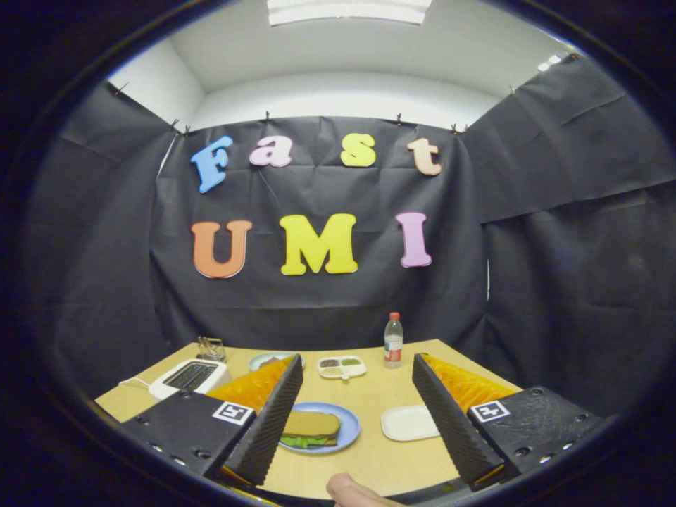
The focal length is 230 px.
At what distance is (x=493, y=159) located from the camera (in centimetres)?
90.2

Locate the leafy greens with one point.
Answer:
(303, 442)

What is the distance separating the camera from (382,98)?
118.8 cm

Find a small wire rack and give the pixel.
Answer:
(211, 348)

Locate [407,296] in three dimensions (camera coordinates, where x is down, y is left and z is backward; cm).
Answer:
(24.3, -33.5, -105.3)

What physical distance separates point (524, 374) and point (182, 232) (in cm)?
185.8

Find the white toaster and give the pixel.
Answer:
[189,377]

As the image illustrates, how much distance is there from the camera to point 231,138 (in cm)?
104.0

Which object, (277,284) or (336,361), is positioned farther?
(277,284)

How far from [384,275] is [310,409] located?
2.496 feet

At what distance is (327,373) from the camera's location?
63.2 centimetres

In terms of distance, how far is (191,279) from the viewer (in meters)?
0.944

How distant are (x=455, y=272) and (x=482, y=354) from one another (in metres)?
0.583

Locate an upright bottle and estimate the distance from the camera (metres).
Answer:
[393, 341], 0.666 metres

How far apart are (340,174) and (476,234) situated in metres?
0.797

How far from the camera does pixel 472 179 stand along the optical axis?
3.528 ft

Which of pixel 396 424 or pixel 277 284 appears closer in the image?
pixel 396 424

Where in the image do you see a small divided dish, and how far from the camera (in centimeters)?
[341, 367], 67.7 centimeters

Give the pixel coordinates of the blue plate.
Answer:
(347,429)

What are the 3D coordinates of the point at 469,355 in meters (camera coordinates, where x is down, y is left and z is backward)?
(0.653, -0.711, -0.979)

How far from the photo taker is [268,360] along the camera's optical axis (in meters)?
0.703

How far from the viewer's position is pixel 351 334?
1014mm

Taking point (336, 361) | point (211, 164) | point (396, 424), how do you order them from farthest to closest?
point (211, 164) → point (336, 361) → point (396, 424)
